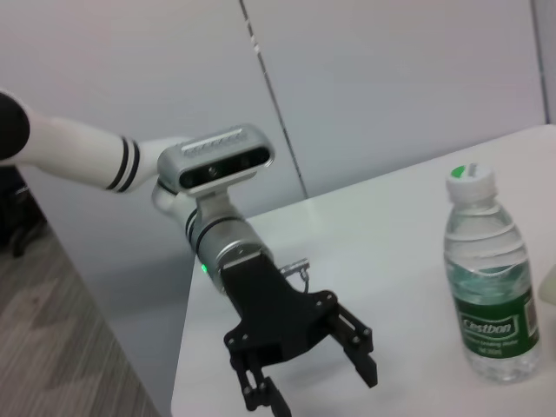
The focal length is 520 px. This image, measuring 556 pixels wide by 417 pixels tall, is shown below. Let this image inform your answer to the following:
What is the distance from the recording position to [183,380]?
21.39 inches

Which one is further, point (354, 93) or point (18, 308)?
point (18, 308)

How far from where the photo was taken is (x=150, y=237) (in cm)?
84.9

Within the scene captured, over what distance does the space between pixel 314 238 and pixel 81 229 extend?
37.8 centimetres

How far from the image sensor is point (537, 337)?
411 millimetres

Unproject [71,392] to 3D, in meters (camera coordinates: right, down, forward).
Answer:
(-0.708, 0.609, 1.773)

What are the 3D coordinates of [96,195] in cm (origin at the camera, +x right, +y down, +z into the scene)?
(-28.8, -2.3, 81.5)

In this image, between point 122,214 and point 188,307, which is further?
point 122,214

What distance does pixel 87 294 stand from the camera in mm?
2378

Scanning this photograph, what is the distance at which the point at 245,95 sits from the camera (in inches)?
31.21

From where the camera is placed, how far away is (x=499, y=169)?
744mm

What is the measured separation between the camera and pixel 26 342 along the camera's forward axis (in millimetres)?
2165

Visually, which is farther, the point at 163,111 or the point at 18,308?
the point at 18,308

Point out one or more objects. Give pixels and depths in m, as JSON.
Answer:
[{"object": "bottle", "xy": [486, 287], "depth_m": 0.384}]

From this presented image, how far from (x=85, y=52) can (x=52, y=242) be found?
2654 mm

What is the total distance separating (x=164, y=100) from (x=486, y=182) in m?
0.548

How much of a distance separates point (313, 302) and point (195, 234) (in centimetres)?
13.7

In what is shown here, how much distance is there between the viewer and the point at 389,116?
2.688 feet
